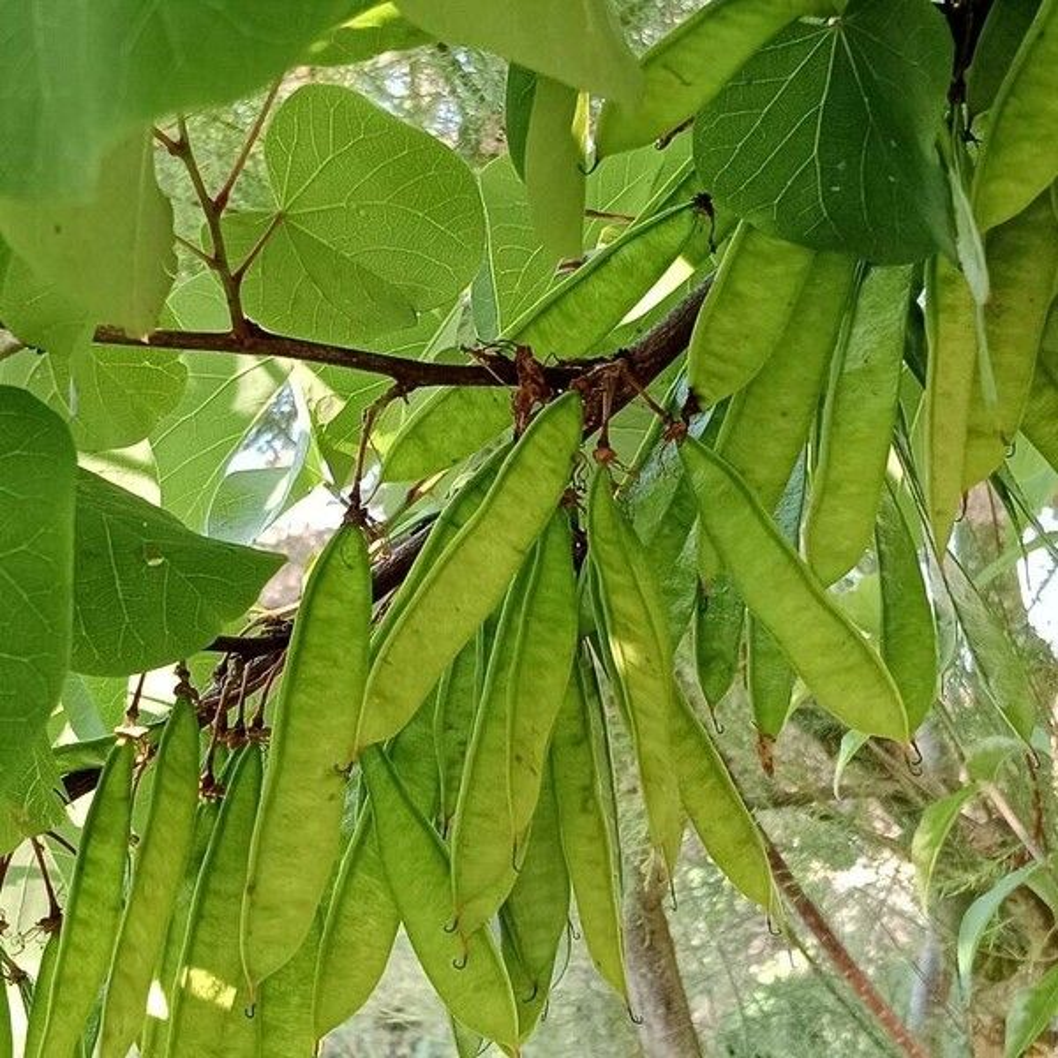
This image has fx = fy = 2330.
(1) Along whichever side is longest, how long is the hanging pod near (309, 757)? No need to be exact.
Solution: 0.09 m.
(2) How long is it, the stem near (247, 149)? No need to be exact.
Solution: 0.03 m.
